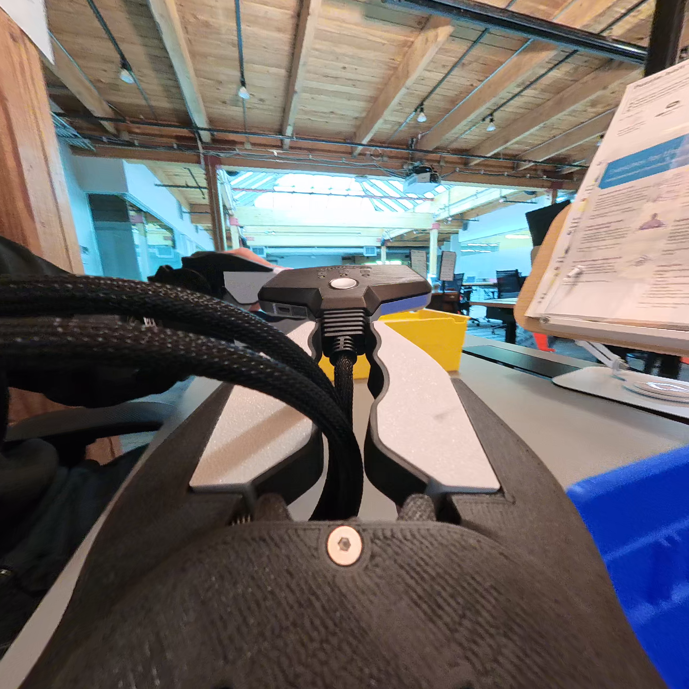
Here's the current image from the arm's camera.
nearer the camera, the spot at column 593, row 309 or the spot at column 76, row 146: the spot at column 593, row 309
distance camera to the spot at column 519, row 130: 15.6 ft
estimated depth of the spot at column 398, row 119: 15.1 ft
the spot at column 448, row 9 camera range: 7.6 ft
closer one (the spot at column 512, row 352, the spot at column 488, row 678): the spot at column 488, row 678
